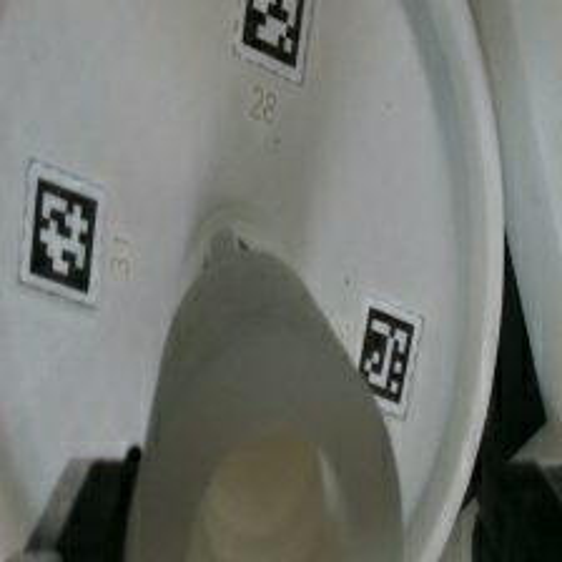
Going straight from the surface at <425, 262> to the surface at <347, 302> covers 4 cm.
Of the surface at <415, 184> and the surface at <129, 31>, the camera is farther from the surface at <415, 184>.
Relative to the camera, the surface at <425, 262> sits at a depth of 17 cm.
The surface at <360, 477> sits 7 cm from the camera.
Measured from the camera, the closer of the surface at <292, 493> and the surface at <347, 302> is the surface at <292, 493>.
